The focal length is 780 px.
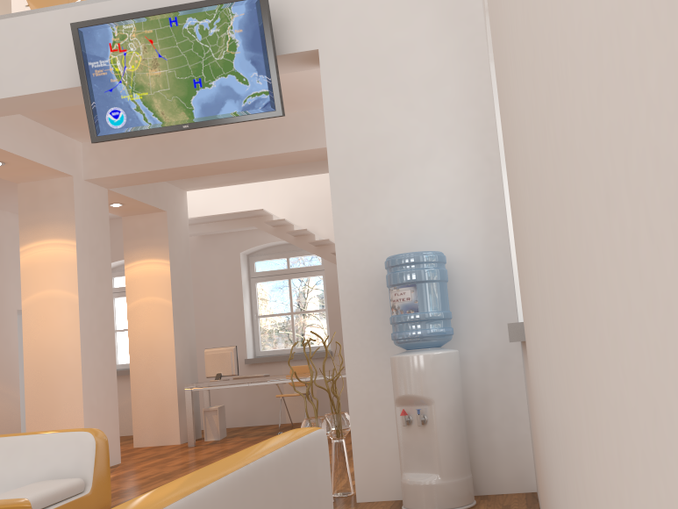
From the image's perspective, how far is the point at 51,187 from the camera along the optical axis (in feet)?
26.7

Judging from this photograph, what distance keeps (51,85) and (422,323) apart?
128 inches

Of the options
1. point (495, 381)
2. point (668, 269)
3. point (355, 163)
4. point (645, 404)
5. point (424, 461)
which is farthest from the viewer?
point (355, 163)

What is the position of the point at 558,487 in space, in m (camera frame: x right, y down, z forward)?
(0.47, 0.49, 1.63)

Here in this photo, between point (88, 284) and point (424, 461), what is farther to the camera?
point (88, 284)

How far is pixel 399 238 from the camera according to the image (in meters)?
5.02

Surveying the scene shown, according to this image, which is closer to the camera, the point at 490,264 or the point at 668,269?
the point at 668,269

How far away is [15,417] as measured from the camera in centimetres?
1101

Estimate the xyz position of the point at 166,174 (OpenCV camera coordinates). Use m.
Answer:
(-1.83, -0.85, 8.33)

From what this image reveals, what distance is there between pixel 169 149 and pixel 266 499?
6342 mm

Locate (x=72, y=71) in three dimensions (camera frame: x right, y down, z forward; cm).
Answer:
(-191, -131, 566)

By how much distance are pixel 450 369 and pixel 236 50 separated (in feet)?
8.31

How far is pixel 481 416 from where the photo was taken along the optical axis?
4793mm

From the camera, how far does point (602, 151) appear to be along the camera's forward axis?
1.56ft

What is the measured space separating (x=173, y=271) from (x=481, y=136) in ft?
20.3

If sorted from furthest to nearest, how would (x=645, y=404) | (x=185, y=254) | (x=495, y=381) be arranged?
(x=185, y=254)
(x=495, y=381)
(x=645, y=404)

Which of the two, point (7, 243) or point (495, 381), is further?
point (7, 243)

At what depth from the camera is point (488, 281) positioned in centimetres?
487

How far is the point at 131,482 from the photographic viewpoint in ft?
22.4

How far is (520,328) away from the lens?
10.6 ft

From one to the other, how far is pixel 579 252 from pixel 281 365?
11196mm

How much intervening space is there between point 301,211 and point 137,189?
9.94 ft

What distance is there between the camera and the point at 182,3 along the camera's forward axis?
5.23m
